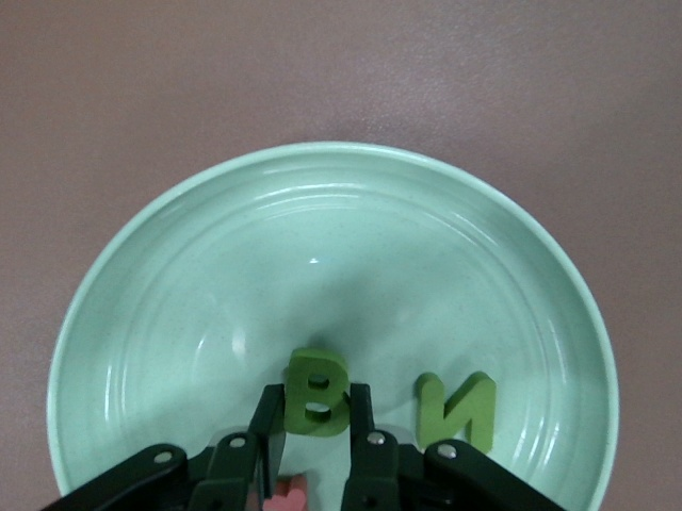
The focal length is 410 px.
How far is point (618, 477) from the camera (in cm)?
17.3
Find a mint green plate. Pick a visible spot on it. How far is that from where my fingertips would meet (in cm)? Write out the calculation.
Where the fingertips would meet: pixel (316, 407), depth: about 16.4 cm
Mint green plate: pixel (375, 254), depth: about 15.5 cm
Forward = object depth - fingertip depth = 15.5 - 16.4 = -0.9 cm
Right of the fingertips: about 2.3 cm
Down from the fingertips: about -6.1 cm
Straight-line distance = sqrt(forward^2 + right^2 + down^2) = sqrt((-0.9)^2 + 2.3^2 + (-6.1)^2) = 6.6 cm
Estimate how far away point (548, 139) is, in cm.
15.3
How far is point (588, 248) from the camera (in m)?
0.159
